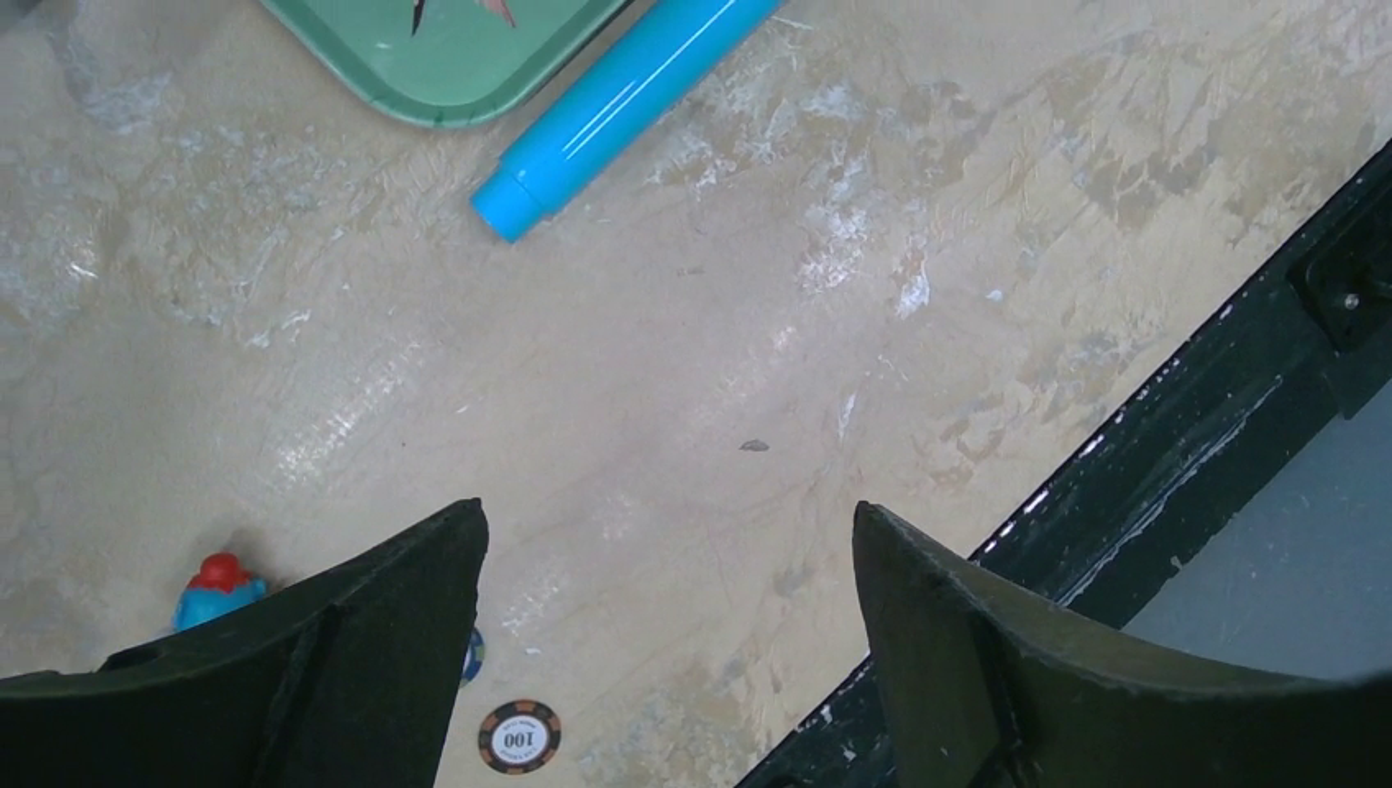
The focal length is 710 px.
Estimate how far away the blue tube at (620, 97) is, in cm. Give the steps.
Physical span ≈ 3.0 cm
Edge pixels: (593, 68), (648, 127)
Span in pixels = √((648 − 593)² + (127 − 68)²) = 81 px
Distance from the camera = focal length × physical span / span in pixels = 710 × 3.0 / 81 = 26.3 cm
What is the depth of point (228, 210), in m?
0.275
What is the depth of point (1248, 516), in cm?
43.6
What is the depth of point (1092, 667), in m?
0.066
